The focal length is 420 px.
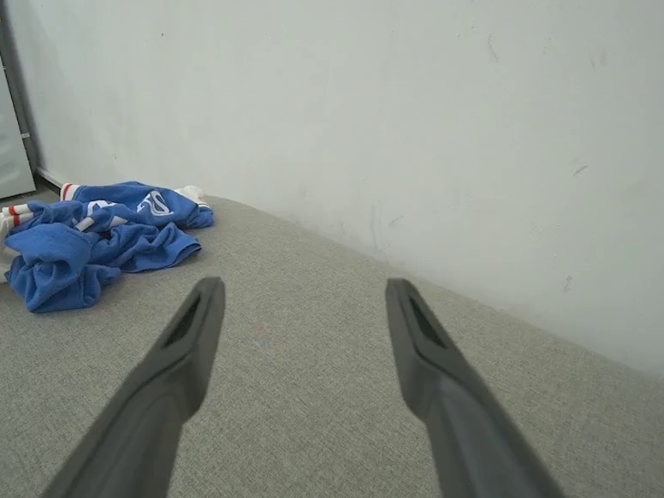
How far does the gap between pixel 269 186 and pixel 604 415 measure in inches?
23.04

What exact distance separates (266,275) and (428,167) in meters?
0.260

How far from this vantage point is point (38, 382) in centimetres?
28.0

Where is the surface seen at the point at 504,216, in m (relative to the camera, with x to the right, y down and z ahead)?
(0.199, -0.037, 0.503)

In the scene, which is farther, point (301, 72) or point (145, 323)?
point (301, 72)

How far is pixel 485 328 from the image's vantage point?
389 mm

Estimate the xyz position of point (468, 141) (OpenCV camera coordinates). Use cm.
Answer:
(15.8, -12.5, 49.8)

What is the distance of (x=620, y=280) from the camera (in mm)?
448

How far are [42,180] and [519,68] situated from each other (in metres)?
1.789

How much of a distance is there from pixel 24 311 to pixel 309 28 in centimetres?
49.1

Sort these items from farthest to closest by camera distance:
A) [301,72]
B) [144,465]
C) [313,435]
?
[301,72] → [313,435] → [144,465]

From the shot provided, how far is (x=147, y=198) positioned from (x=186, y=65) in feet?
1.442

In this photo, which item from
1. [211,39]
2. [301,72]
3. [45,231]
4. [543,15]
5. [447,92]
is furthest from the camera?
[211,39]

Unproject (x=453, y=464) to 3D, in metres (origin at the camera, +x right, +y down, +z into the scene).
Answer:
(0.020, 0.035, 0.070)

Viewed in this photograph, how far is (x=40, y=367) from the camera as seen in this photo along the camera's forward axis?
0.292 meters

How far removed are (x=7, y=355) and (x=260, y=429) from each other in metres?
0.207

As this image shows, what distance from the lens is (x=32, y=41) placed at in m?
1.228

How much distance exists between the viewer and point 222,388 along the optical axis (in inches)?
11.15

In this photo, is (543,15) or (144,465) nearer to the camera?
(144,465)

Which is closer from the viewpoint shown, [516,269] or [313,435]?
[313,435]

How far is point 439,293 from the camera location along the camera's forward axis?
0.447 m

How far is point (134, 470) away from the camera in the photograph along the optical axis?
0.203 feet

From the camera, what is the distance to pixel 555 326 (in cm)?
50.7
